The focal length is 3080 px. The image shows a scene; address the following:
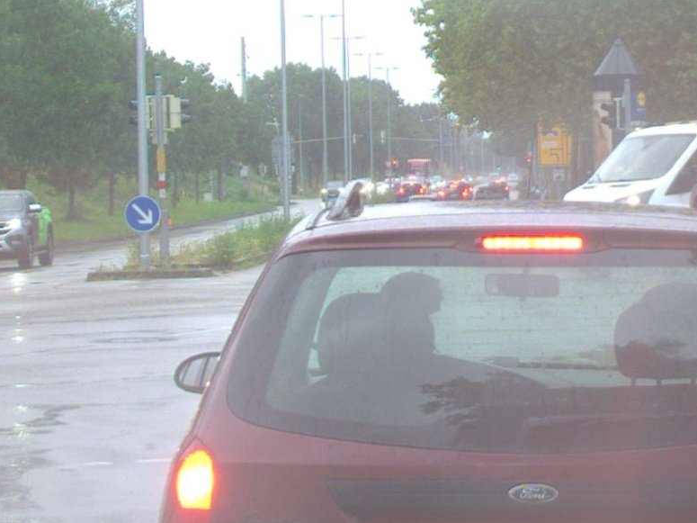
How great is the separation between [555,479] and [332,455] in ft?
1.49

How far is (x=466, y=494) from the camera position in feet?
20.0

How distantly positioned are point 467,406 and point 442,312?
0.20 m

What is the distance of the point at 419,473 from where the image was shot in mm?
6131

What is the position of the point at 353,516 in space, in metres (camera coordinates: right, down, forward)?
(0.01, 0.50, 6.10)

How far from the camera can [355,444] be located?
6.23 meters

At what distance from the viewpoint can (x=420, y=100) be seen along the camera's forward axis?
6091 millimetres

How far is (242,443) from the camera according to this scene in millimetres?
6183

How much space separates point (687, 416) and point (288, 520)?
2.69ft

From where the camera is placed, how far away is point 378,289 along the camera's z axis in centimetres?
614

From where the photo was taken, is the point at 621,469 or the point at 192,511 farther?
the point at 192,511

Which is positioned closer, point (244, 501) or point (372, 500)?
point (372, 500)

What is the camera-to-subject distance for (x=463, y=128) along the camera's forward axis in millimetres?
6081

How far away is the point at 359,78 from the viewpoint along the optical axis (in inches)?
241

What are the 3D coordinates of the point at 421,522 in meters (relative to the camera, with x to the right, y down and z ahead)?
(0.14, 0.51, 6.10)

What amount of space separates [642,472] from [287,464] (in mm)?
703

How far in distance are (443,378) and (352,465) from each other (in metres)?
0.25

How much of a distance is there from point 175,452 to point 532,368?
730 millimetres

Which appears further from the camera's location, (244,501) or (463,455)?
(244,501)

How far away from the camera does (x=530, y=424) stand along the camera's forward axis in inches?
239

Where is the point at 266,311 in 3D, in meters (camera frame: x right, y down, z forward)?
(-0.16, 0.10, 6.23)
